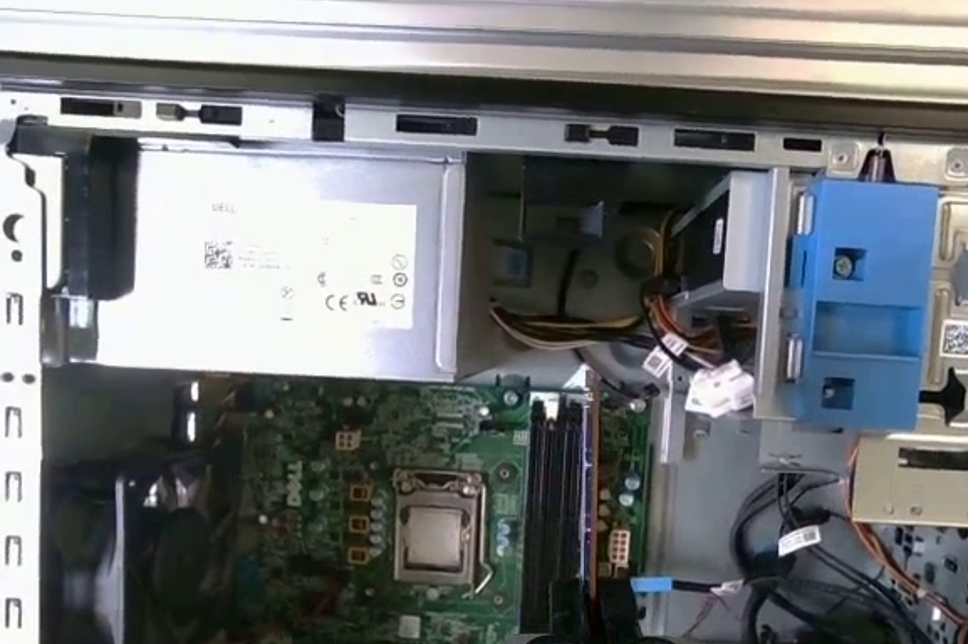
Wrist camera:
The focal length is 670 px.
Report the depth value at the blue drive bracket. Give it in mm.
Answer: 220 millimetres
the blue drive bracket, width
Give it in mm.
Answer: 42 millimetres
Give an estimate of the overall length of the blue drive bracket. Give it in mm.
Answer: 81 millimetres
